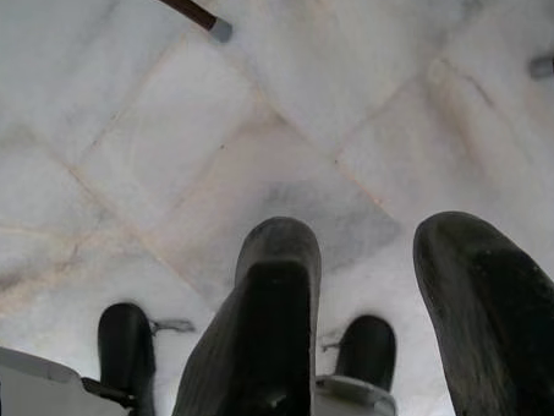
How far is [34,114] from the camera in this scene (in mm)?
682

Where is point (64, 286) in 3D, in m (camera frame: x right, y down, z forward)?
(-0.277, 0.104, 0.645)

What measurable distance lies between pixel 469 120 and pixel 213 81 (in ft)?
1.094

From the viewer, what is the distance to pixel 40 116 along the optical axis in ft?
2.233

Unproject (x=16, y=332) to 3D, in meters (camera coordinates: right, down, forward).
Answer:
(-0.340, 0.163, 0.644)

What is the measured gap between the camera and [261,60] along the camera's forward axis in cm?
65.5

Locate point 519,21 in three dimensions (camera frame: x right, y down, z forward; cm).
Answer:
(31.0, -23.8, 62.4)

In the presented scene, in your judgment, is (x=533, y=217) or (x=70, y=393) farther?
(x=533, y=217)

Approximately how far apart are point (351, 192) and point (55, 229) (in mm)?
391

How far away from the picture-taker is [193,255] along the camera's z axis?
630 mm

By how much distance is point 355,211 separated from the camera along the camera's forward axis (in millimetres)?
617

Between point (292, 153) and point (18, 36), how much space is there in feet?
1.365

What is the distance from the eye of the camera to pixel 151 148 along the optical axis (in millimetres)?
657

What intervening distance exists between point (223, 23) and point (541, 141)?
17.09 inches

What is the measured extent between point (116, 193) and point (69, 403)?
0.298 metres

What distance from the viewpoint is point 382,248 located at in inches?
23.89

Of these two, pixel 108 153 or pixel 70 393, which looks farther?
pixel 108 153

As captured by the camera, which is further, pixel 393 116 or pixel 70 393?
pixel 393 116

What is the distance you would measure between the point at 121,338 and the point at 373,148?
392mm

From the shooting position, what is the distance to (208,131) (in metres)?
0.651

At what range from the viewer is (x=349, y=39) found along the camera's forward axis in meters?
0.646
